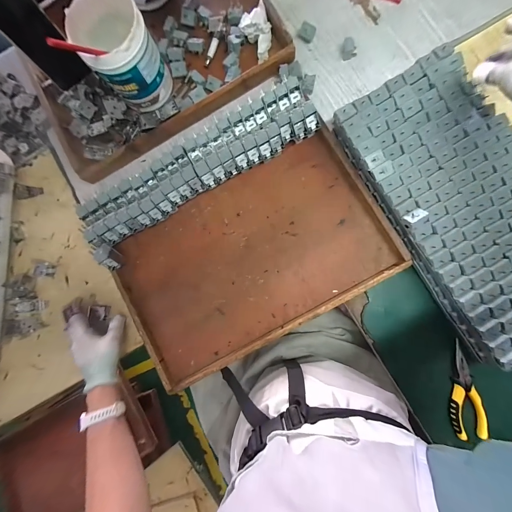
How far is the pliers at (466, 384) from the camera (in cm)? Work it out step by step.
Edge pixels: (455, 339), (487, 439)
Physical span across the line of sight ≈ 17.9 cm
Span in pixels = √((487 - 455)² + (439 - 339)²) = 105 px
Focal length ≈ 230 px
Distance from the camera = focal length × physical span / span in pixels = 230 × 17.9 / 105 = 39.2 cm
